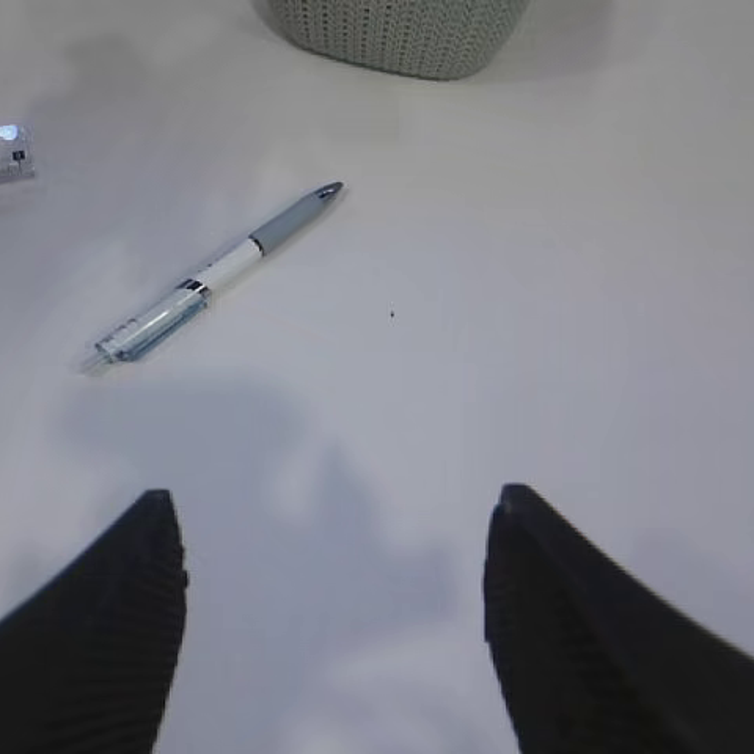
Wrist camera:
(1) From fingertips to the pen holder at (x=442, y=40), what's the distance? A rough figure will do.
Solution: 313 mm
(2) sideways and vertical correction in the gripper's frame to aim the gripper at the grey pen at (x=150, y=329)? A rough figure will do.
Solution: left 73 mm, down 55 mm
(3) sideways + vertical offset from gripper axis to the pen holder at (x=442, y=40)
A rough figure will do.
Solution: right 60 mm, up 53 mm
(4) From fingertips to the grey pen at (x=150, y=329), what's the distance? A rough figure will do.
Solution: 223 mm
